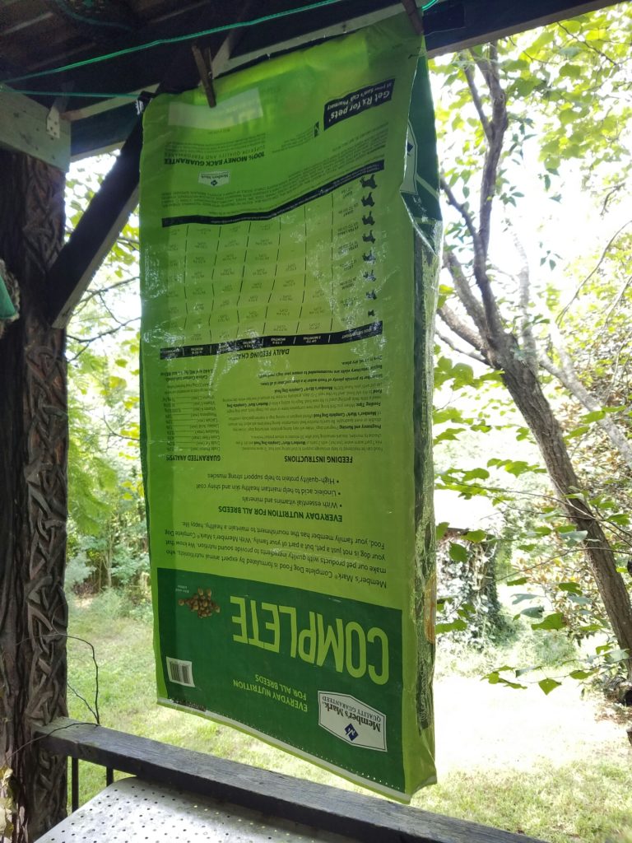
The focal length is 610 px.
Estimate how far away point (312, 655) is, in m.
0.658
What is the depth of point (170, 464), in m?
0.768
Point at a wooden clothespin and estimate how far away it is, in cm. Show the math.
Location: (205, 71)
Edge pixels: (198, 44), (213, 107)
Apparent size = √((213 − 198)² + (107 − 44)²) = 65 px
True size ≈ 8.0 cm
Distance = focal length × true size ÷ apparent size = 610 × 8.0 ÷ 65 = 75.1 cm
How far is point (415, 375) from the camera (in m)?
0.590
